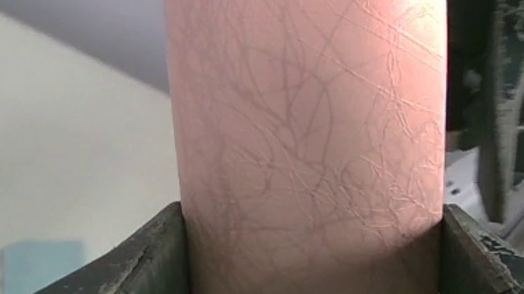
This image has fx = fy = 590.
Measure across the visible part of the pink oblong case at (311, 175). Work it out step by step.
Actual span: about 5.8 cm
Opposite edges: (179, 175), (442, 175)
Span in pixels = 442 - 179 = 263 px
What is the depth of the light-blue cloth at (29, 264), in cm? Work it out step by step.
Actual span: about 7.4 cm
Opposite edges: (2, 278), (78, 240)
Span in pixels = sqrt((78 - 2)^2 + (278 - 240)^2) = 85 px
Distance = focal length * actual span / span in pixels = 590 * 7.4 / 85 = 51.4 cm
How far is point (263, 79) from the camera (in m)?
0.116
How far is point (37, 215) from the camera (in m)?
0.575
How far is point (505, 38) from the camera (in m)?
0.221
